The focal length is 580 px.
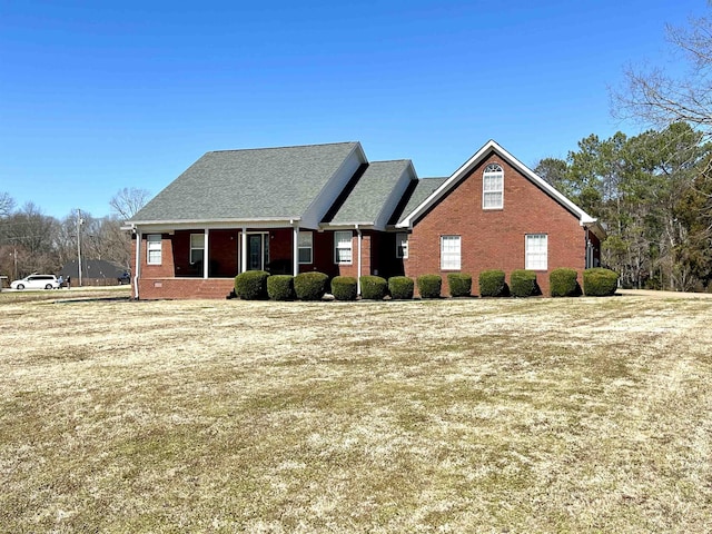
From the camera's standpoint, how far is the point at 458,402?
666cm

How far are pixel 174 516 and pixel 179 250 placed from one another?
25.8 m

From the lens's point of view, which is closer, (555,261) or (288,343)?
(288,343)

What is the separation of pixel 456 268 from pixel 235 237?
35.1 feet

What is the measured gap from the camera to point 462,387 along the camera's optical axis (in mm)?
7324

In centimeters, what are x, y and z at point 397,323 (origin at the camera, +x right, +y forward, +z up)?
(104, 1459, -140)

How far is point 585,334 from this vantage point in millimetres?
11883

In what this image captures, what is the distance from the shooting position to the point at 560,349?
32.8 feet

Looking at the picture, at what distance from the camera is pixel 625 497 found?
421cm

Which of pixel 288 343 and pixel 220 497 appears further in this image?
pixel 288 343

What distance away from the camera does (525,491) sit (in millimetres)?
4324

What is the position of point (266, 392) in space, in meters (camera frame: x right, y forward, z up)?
(-1.12, 7.34, -1.57)

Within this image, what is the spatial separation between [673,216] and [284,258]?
97.9 feet

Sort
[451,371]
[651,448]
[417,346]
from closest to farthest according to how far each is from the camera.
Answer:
[651,448] < [451,371] < [417,346]

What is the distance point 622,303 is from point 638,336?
27.3 ft

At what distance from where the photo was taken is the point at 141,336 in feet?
42.2

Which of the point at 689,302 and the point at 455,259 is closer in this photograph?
the point at 689,302

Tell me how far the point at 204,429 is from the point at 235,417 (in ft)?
1.47

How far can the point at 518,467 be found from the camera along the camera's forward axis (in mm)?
4766

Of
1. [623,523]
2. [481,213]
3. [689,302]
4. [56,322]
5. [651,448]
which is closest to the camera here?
[623,523]

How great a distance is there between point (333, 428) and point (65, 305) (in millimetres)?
20700

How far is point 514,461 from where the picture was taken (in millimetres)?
4902

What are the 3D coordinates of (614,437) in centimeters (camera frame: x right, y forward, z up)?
(240, 543, -159)
